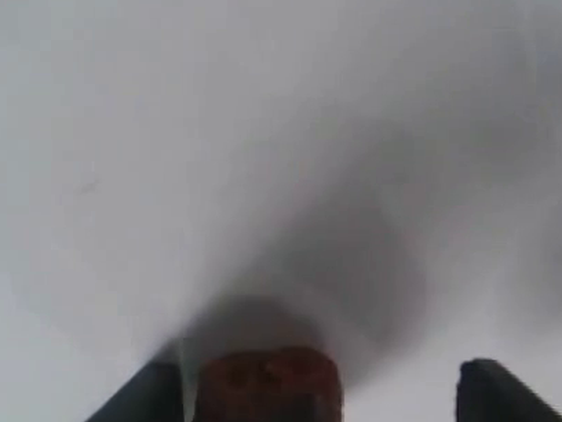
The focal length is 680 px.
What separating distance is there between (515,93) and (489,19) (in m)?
0.014

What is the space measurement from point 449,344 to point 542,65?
0.056 m

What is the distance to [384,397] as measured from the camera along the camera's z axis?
0.136 m

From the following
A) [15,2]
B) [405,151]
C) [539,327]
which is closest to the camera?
[15,2]

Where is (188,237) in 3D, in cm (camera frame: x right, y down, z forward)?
(-1.5, 0.4, 11.3)

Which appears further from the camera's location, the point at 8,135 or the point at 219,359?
the point at 219,359

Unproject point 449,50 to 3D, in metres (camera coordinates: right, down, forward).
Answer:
(0.027, -0.026, 0.109)

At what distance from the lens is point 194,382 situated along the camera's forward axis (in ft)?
0.411

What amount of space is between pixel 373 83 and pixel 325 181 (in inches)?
0.70

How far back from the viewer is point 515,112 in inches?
4.55

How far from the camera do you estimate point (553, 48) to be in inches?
4.39

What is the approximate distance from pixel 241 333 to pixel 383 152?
41 mm

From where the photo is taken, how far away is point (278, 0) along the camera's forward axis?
101 millimetres

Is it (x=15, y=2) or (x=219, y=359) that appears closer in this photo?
(x=15, y=2)

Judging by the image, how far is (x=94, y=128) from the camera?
0.103 m

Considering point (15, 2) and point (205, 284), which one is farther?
point (205, 284)

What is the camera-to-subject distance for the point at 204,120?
10.6 centimetres

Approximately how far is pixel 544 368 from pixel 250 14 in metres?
0.096

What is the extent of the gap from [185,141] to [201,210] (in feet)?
0.039

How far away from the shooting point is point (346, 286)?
0.404ft

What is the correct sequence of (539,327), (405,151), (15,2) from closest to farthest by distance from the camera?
(15,2) < (405,151) < (539,327)

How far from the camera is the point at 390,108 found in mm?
111

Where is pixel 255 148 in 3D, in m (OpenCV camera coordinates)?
(-0.004, -0.010, 0.109)
